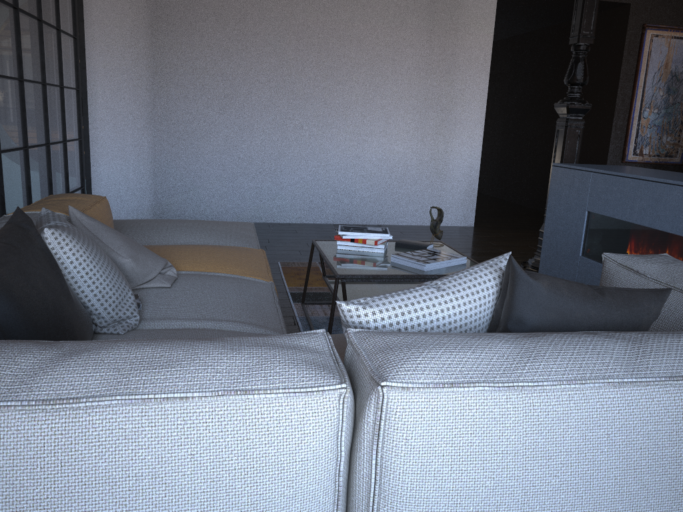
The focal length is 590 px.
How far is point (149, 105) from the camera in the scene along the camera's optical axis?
221 inches

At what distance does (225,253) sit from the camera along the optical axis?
286 centimetres

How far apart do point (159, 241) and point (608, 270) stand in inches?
88.2

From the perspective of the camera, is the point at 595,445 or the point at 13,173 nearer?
the point at 595,445

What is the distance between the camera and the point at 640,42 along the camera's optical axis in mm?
6349

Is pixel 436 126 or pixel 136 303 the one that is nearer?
pixel 136 303

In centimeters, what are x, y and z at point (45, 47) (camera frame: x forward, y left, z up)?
(375, 187, 135)

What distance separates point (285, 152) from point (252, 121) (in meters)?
0.44

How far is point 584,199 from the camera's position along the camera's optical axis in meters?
3.84

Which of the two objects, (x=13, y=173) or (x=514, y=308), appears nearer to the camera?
(x=514, y=308)

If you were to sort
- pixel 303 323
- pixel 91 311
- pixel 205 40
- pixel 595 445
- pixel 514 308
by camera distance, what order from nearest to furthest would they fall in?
pixel 595 445 < pixel 514 308 < pixel 91 311 < pixel 303 323 < pixel 205 40

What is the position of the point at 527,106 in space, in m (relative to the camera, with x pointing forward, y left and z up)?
(8.41, -2.64, 2.18)

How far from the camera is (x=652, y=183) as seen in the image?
3223mm

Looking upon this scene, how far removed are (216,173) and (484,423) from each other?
5.23 metres

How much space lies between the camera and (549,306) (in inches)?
51.3

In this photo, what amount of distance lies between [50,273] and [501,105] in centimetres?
865

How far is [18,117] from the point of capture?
3.27 m

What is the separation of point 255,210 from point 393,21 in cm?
232

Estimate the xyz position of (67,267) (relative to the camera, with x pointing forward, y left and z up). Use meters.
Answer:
(1.68, 0.78, -0.02)

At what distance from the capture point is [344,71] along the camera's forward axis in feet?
19.3

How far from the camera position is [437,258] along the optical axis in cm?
283

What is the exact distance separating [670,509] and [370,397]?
59cm

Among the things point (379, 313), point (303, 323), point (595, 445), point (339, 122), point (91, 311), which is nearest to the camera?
point (595, 445)
